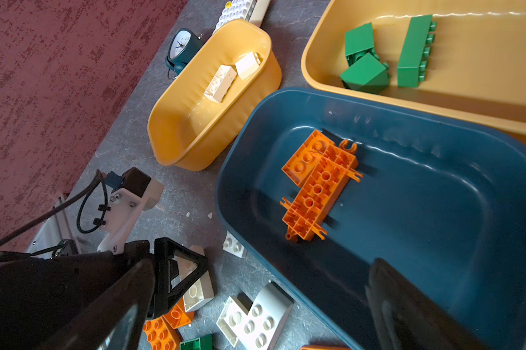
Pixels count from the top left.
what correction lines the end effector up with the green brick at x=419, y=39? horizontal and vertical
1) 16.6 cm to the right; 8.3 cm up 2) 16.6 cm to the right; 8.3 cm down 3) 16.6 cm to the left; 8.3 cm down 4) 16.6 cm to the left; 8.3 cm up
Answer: 1) 16.6 cm to the right; 8.3 cm up
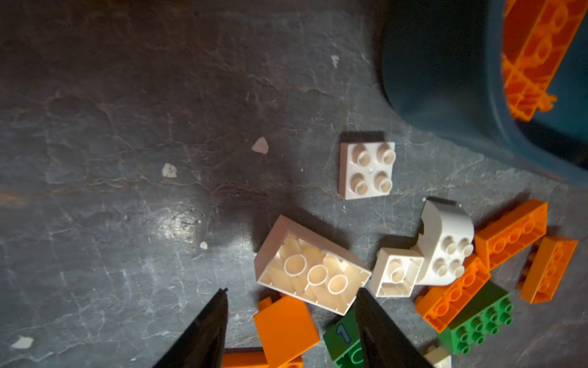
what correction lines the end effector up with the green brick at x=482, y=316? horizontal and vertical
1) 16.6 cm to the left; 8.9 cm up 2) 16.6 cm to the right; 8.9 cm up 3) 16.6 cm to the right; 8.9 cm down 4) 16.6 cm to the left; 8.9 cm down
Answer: 3) 16.6 cm to the right; 8.9 cm down
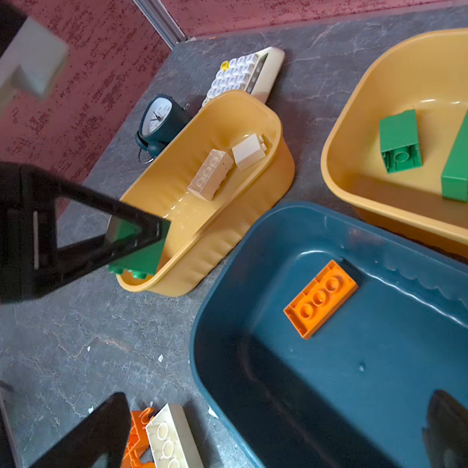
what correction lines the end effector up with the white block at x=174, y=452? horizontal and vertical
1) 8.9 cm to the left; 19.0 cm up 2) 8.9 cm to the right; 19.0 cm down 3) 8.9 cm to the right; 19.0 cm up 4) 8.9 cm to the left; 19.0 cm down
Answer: 4) 8.9 cm to the left; 19.0 cm down
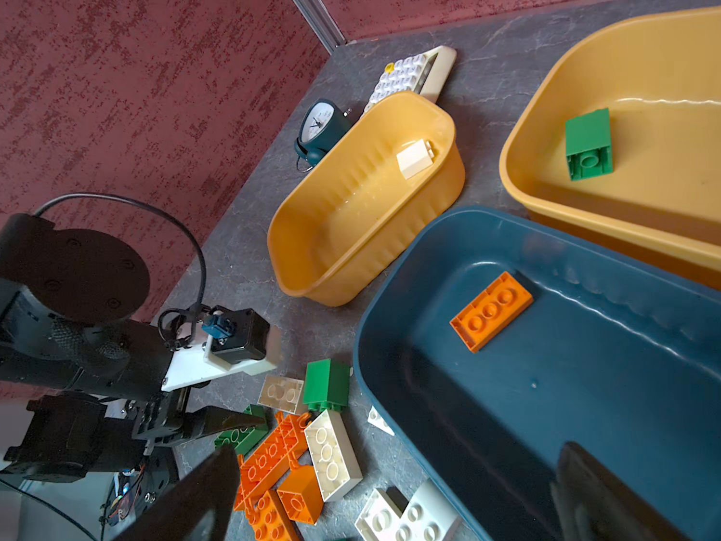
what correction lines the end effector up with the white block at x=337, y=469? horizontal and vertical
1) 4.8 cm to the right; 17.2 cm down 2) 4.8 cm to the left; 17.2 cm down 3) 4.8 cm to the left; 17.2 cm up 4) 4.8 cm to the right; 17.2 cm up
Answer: 2) 4.8 cm to the left; 17.2 cm down
